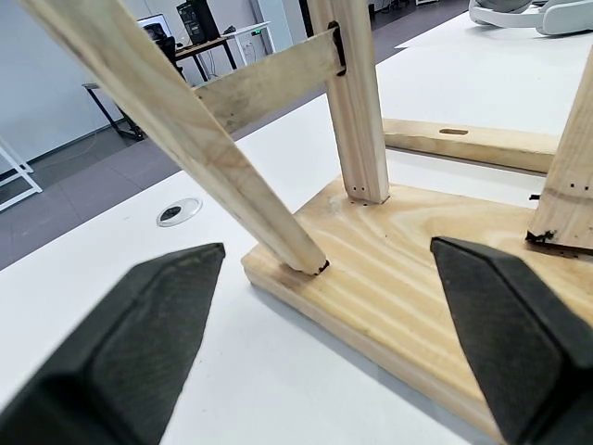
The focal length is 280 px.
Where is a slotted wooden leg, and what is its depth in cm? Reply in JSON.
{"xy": [99, 31], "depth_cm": 9.1}
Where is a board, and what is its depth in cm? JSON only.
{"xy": [377, 297], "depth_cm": 17.2}
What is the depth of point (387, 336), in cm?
15.1
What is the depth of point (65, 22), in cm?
8.8
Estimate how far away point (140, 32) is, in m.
0.098
